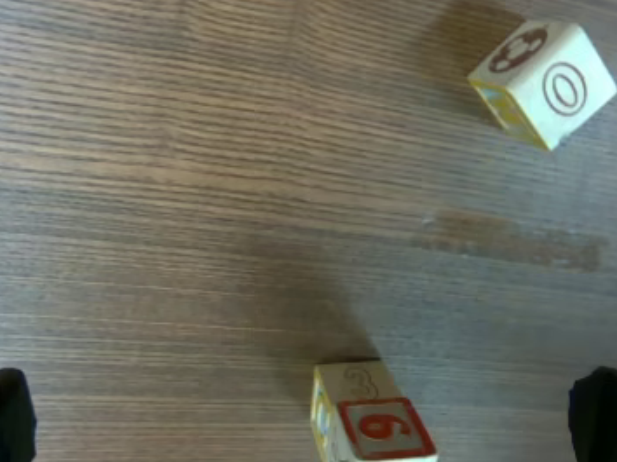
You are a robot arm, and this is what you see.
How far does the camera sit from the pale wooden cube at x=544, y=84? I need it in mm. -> Somewhere near 180 mm.
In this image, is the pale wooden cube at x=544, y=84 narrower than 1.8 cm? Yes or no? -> no
